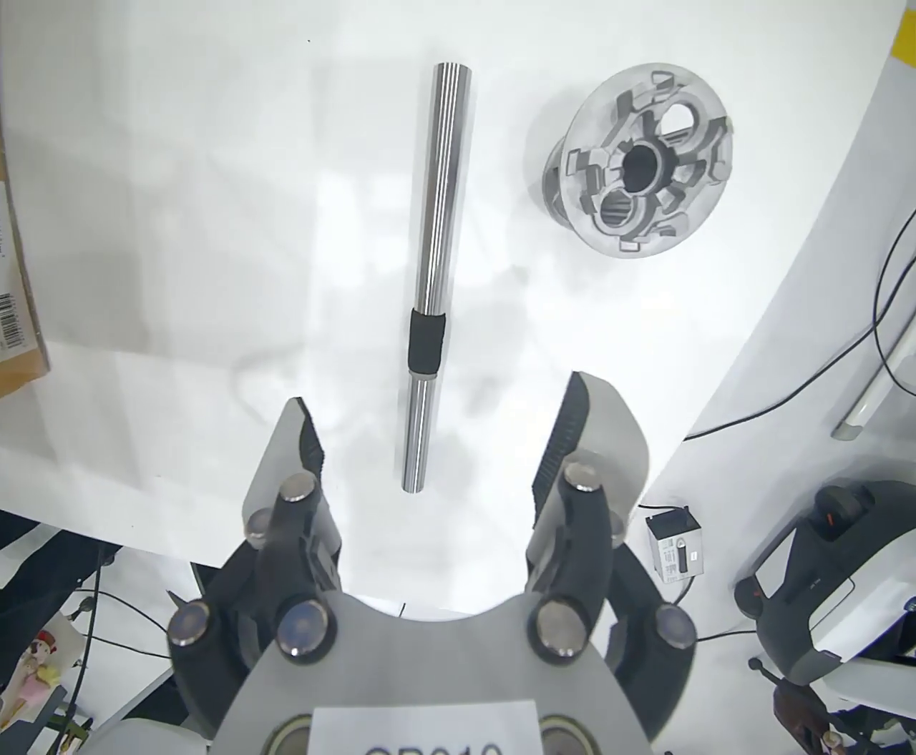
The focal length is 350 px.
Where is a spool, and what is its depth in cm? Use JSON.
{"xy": [640, 187], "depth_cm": 11.5}
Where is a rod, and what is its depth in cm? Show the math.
Pixel: (433, 279)
Edges: (413, 493), (454, 63)
Span in pixels = sqrt((454 - 413)^2 + (493 - 63)^2) = 432 px
Physical span: about 23.6 cm
Distance = focal length * physical span / span in pixels = 350 * 23.6 / 432 = 19.1 cm
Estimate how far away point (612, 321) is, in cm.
19.3
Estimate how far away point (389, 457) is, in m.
0.240
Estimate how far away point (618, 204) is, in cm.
11.8
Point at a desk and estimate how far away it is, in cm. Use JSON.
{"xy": [179, 178], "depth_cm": 16.6}
